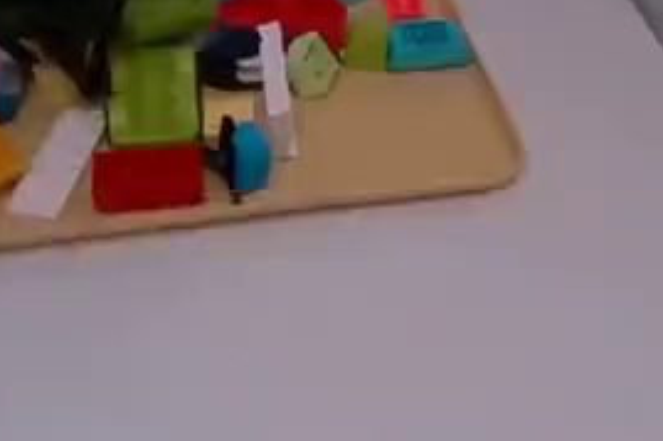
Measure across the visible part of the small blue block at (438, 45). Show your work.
Real size ≈ 6.0 cm
Opposite edges: (388, 45), (469, 45)
Size in the image = 469 - 388 = 81 px
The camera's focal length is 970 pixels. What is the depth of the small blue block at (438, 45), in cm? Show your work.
Depth = focal length · real size / size in the image = 970 · 6.0 / 81 = 71.9 cm
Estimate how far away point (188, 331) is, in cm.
52.3
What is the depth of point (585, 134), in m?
0.672
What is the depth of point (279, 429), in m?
0.483
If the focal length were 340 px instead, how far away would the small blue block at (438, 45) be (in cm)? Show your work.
Depth = focal length · real size / size in the image = 340 · 6.0 / 81 = 25.2 cm
